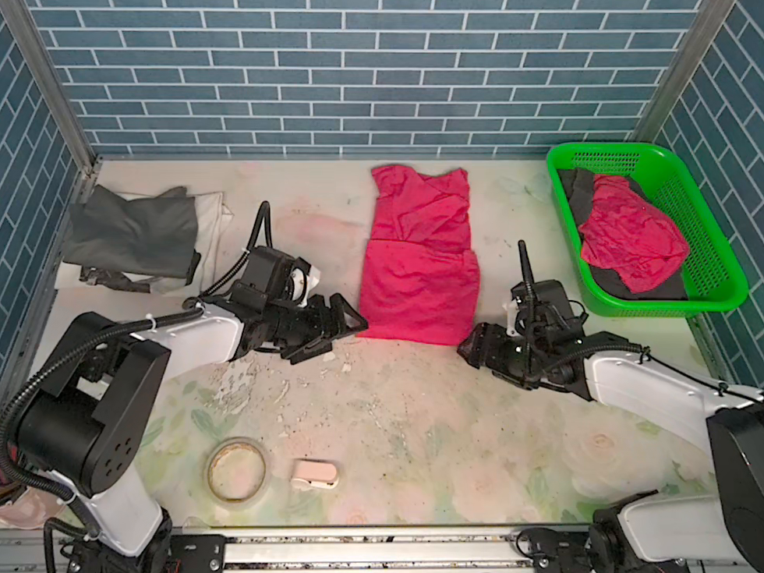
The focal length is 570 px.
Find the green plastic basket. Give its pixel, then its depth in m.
(718, 281), 0.975 m
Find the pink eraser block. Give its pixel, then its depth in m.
(319, 472), 0.803 m
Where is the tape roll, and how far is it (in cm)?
(236, 471), 83.4 cm
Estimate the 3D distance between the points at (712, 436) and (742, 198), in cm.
63.0
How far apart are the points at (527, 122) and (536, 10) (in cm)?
25.7
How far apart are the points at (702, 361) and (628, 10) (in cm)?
61.2
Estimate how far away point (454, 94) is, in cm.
114.3
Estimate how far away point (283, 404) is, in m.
0.897
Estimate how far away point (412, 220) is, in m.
1.104
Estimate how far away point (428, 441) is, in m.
0.862
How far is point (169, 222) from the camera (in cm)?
108.9
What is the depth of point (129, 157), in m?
1.276
